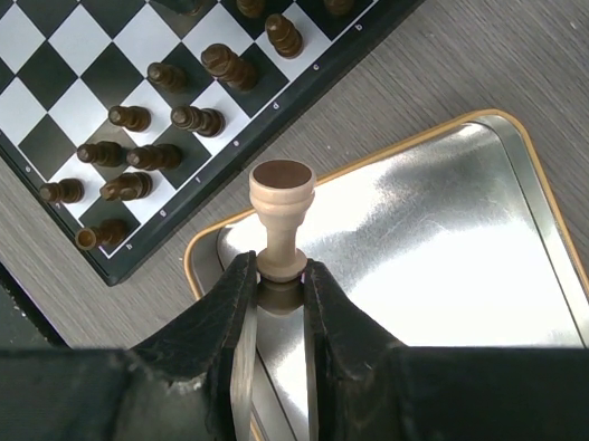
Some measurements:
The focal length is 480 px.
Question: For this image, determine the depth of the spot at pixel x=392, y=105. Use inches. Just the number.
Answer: 11.2

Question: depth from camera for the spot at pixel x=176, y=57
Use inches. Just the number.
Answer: 11.3

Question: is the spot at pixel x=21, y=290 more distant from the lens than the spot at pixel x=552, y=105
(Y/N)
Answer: Y

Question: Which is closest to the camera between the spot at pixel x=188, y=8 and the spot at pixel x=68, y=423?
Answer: spot at pixel x=68, y=423

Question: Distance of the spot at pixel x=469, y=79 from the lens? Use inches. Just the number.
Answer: 10.8

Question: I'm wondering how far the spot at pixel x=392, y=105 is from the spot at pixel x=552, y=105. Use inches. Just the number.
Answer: 3.5

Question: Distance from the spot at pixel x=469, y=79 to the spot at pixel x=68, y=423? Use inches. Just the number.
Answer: 11.2

